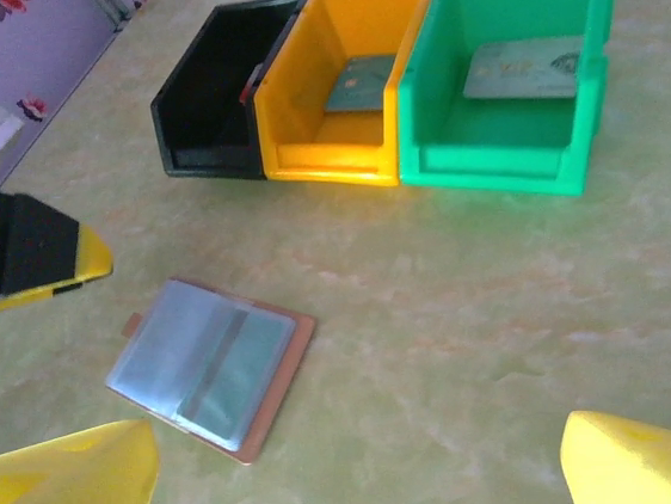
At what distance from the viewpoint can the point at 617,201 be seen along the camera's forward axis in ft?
0.973

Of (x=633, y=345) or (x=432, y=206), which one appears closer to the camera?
(x=633, y=345)

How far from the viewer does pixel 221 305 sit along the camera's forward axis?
36.6 centimetres

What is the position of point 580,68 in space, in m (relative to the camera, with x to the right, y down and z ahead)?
(0.144, -0.108, 0.268)

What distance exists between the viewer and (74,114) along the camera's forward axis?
663mm

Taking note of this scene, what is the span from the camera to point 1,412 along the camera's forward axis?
16.31 inches

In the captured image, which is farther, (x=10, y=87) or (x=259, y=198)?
(x=10, y=87)

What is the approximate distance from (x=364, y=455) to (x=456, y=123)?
0.260m

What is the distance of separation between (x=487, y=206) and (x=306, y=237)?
144 mm

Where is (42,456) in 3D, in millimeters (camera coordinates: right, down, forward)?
(-47, 33, 76)

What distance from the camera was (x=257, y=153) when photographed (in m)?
0.385

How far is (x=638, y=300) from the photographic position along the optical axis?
0.262 meters

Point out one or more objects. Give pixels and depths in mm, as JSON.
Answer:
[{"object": "green bin", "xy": [491, 166], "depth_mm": 304}, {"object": "black plastic bin", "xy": [204, 112], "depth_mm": 468}, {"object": "orange bin", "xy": [324, 148], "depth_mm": 353}, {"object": "teal card", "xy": [359, 85], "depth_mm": 433}, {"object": "grey-green card", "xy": [524, 71], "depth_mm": 365}]

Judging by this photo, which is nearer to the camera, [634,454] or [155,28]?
[634,454]

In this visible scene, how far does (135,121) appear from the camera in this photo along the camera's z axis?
58.6 cm

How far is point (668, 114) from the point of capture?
31.4 centimetres

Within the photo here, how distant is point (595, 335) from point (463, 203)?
12.8 centimetres

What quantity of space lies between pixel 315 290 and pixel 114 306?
0.203 meters
